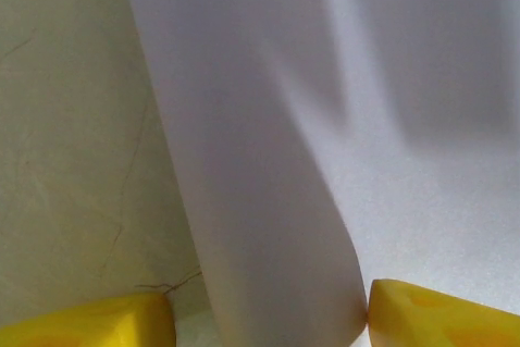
Input: Could you estimate how far the paper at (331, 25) is from the fingertips of the gripper (inches)? Tell me briefly.
Output: It's 2.4 inches.
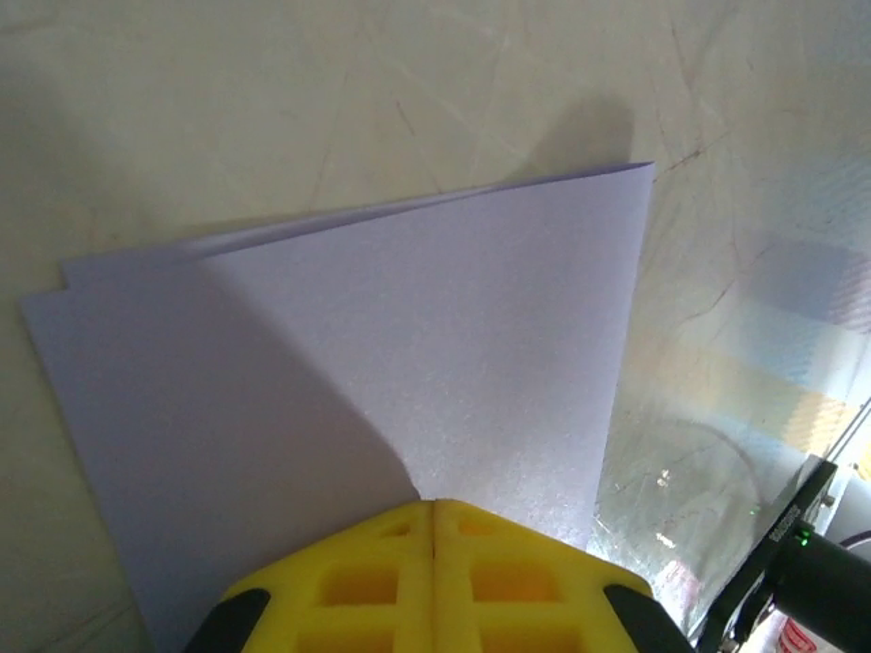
Input: Could you estimate how far the paper at (274, 393) is from the fingertips of the gripper (inches)? Tell me briefly.
Output: It's 1.7 inches.
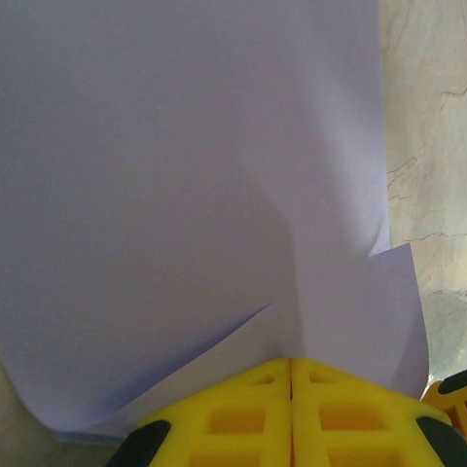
Input: Could you estimate how far the paper at (183, 162) is from the fingertips of the gripper (inches)? Tell me briefly.
Output: It's 2.3 inches.
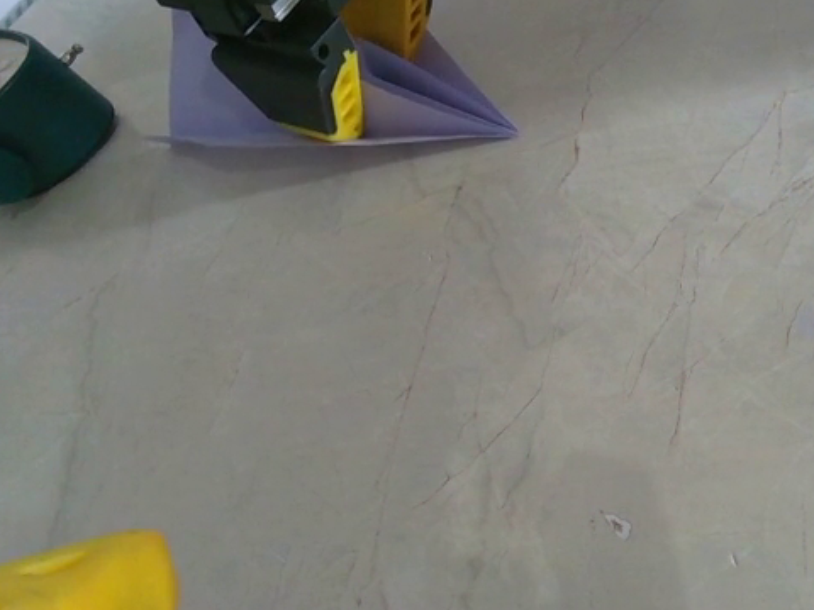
Input: Could you estimate how far the paper at (426, 100) is from the fingertips of the gripper (inches)? Tell me briefly.
Output: It's 10.0 inches.
